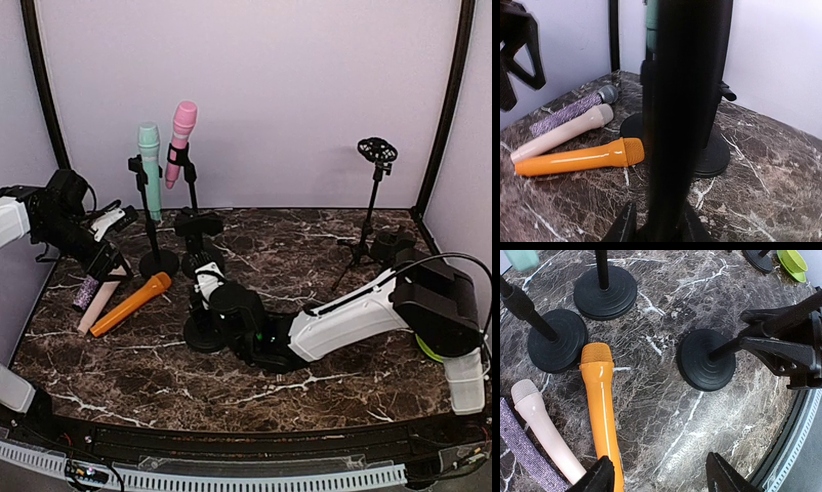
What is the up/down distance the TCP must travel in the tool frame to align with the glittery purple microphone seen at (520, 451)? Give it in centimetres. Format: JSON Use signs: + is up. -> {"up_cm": -9.5}
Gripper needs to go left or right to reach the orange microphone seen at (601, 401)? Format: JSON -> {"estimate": "left"}
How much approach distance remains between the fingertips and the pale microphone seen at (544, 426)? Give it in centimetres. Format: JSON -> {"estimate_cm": 8.9}
